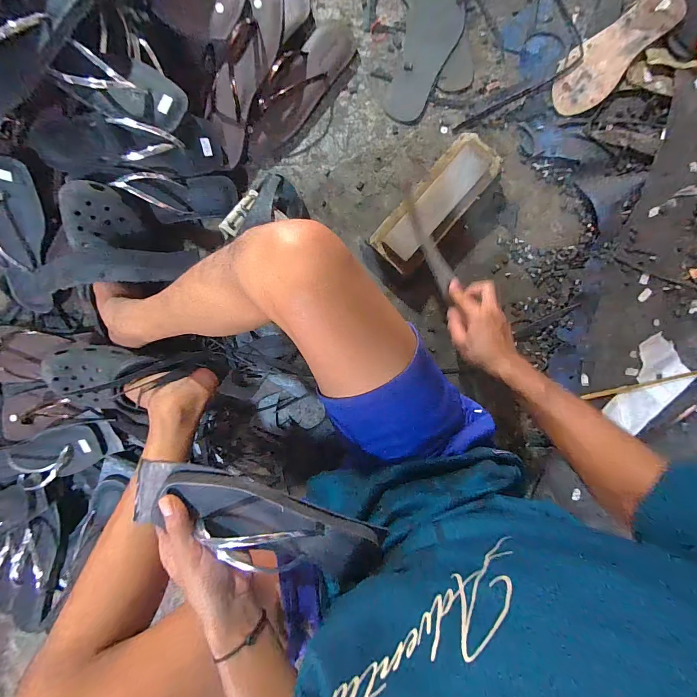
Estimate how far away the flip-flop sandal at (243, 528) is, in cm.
34.6
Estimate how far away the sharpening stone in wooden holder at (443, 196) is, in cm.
55.3
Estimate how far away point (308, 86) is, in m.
0.545
